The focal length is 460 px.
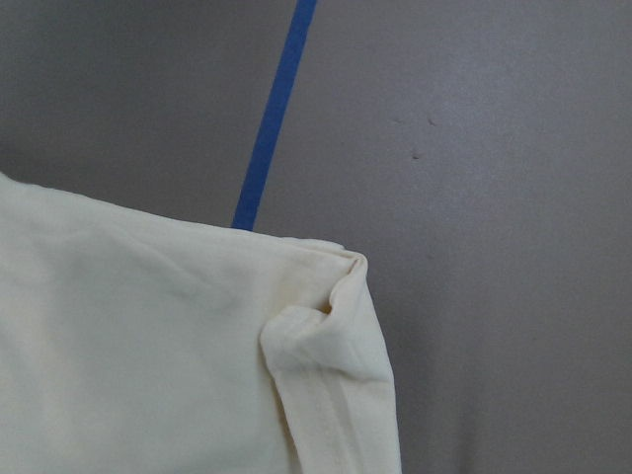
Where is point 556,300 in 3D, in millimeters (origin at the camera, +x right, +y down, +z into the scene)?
(115, 31, 219)

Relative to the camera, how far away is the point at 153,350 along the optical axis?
17.9cm

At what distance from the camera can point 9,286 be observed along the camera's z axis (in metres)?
0.175

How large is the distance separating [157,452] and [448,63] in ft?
0.748

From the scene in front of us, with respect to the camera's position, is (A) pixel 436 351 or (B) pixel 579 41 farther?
(B) pixel 579 41

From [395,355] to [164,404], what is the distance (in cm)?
10.0

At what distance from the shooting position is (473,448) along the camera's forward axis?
20.2 centimetres

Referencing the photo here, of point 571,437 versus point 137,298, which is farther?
point 571,437

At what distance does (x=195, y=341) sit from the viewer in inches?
7.13

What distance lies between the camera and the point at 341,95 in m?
0.233

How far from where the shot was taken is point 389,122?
0.232 m

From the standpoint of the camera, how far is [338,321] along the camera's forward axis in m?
0.174

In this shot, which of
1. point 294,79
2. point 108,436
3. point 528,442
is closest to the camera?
point 108,436

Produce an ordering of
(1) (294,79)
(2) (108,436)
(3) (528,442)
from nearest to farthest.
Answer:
(2) (108,436) → (3) (528,442) → (1) (294,79)

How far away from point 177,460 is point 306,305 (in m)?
0.078

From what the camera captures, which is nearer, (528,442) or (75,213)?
(75,213)

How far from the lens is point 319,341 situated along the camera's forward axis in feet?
0.572

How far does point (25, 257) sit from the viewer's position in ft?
0.580

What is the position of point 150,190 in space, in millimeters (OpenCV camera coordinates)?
(-79, -21, 215)

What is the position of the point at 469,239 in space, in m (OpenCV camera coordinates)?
(0.074, 0.002, 0.222)

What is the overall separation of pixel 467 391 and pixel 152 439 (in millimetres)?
135

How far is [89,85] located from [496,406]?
0.806ft

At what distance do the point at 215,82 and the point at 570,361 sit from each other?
0.218m
